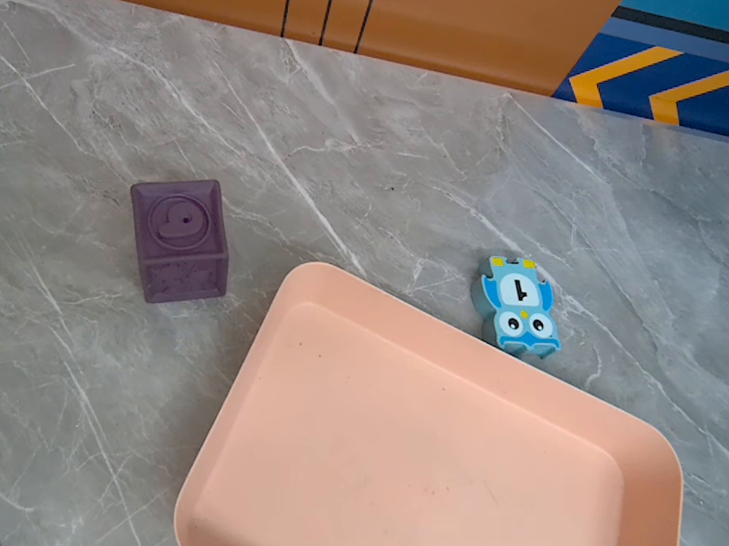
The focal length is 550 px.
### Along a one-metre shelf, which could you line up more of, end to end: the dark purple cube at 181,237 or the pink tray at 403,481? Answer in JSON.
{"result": "the dark purple cube"}

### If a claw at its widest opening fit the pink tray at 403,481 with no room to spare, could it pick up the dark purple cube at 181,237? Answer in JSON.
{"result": "yes"}

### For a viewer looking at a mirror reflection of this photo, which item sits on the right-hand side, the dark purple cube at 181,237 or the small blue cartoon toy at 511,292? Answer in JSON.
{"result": "the dark purple cube"}

